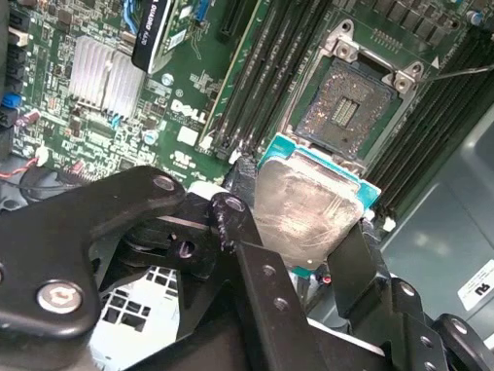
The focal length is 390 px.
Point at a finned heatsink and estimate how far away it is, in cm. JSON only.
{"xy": [106, 82], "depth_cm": 25.9}
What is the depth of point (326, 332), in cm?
8.8
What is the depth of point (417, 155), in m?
0.29
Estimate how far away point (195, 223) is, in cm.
10.5
